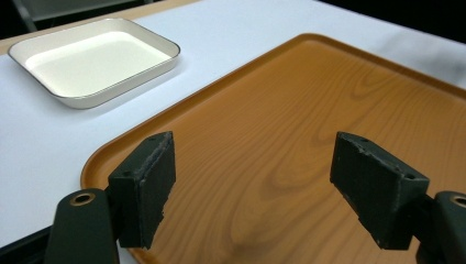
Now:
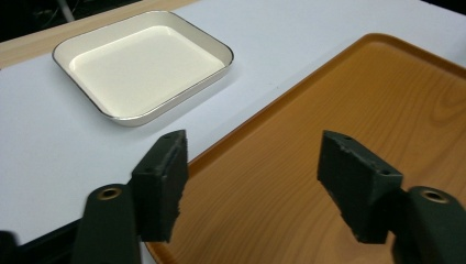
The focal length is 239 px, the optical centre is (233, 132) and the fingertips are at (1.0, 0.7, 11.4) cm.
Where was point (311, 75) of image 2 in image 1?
[249, 63]
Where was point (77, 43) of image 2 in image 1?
[34, 44]
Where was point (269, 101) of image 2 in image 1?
[208, 83]
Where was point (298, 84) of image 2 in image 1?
[235, 70]
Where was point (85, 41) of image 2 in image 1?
[42, 42]
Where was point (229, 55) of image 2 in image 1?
[176, 50]
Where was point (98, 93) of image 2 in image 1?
[51, 81]
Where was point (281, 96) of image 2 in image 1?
[220, 79]
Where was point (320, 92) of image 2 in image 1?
[257, 78]
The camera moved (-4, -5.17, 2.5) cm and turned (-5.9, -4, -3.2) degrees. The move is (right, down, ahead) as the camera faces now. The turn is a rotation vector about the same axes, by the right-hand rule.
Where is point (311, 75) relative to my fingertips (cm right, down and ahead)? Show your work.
In image 1: (249, 63)
Lens distortion: small
With the camera's turn undone = (249, 63) rotated by (5.9, 4, 3.2) degrees = (271, 36)
Parallax in x = 271 − 311 = -40 px
Pixels from centre = 271 − 233 = 38 px
Depth = (focal length × move right − pixels from centre × move ahead) ÷ parallax = (239 × (-4) − 38 × 2.5) ÷ (-40) = (-956 − 95) ÷ (-40) = -1051 ÷ (-40) = 26.3 cm
Right of the camera = (x − centre x) × depth ÷ focal length = (311 − 233) × 26.3 ÷ 239 = 8.6 cm
Down from the camera = (y − centre y) × depth ÷ focal length = (75 − 132) × 26.3 ÷ 239 = -6.3 cm
Offset = (right, down, depth) − fingertips = (8.6, -6.3, 26.3) − (1.0, 0.7, 11.4) = (7.6, -7.0, 14.9) cm
Would closing now pinch that exact spot? no
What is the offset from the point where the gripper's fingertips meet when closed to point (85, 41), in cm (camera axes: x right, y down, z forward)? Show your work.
In image 1: (42, 42)
Lens distortion: small
With the camera's turn undone = (42, 42) rotated by (5.9, 4, 3.2) degrees = (66, 8)
Parallax in y = 8 − 41 = -33 px
Pixels from centre = 8 − 132 = -124 px
Depth = (focal length × move down − pixels from centre × move ahead) ÷ parallax = (239 × (-5.17) − (-124) × 2.5) ÷ (-33) = (-1235.63 − (-310)) ÷ (-33) = -925.63 ÷ (-33) = 28.0 cm
Right of the camera = (x − centre x) × depth ÷ focal length = (85 − 233) × 28.0 ÷ 239 = -17.3 cm
Down from the camera = (y − centre y) × depth ÷ focal length = (41 − 132) × 28.0 ÷ 239 = -10.7 cm
Offset = (right, down, depth) − fingertips = (-17.3, -10.7, 28.0) − (1.0, 0.7, 11.4) = (-18.3, -11.4, 16.6) cm
Would closing now pinch that exact spot? no
